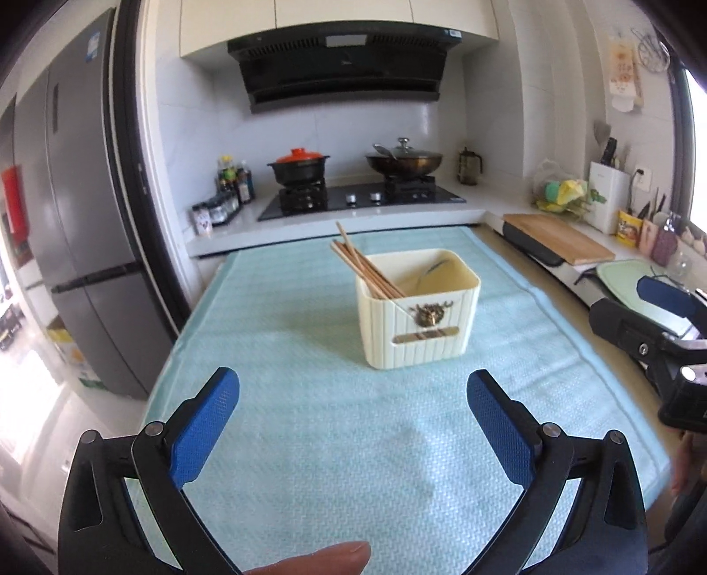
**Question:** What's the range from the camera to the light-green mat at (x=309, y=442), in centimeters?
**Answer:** 29.5

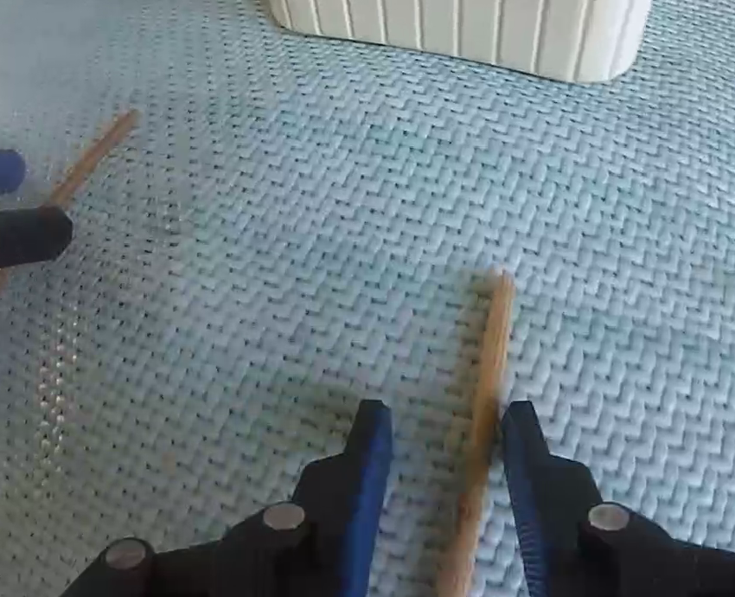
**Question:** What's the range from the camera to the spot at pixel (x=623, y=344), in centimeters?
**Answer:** 13.0

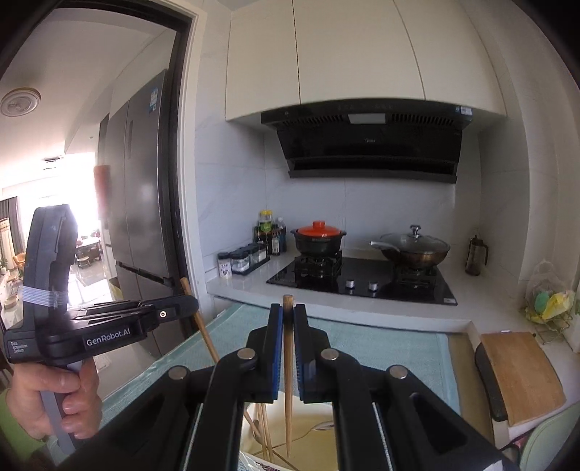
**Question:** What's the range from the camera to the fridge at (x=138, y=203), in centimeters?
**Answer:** 94.8

